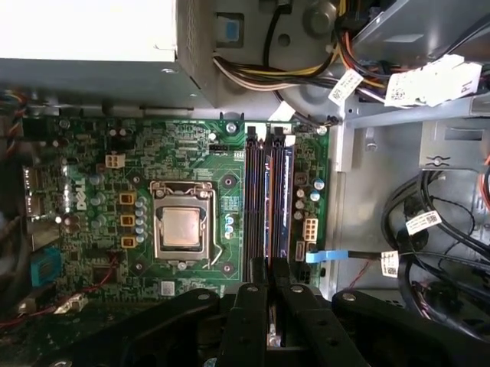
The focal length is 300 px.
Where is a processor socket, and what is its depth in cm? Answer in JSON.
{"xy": [184, 204], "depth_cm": 24.5}
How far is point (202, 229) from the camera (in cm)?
24.9
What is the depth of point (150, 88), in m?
0.153
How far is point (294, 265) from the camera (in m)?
0.255
